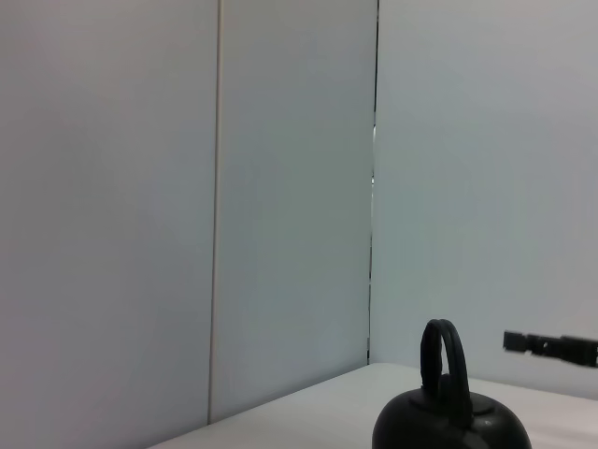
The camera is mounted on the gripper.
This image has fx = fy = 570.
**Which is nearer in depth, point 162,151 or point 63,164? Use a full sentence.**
Of point 162,151 and point 63,164, the one in front from the camera's view is point 63,164.

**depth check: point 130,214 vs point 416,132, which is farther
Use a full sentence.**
Comparing how far point 130,214 and point 416,132 are from the camera, the farther is point 416,132.

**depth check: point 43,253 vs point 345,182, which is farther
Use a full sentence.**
Looking at point 43,253 and point 345,182, the one further back is point 345,182.

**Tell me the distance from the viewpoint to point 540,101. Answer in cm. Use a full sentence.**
The depth of point 540,101 is 86.6 centimetres.

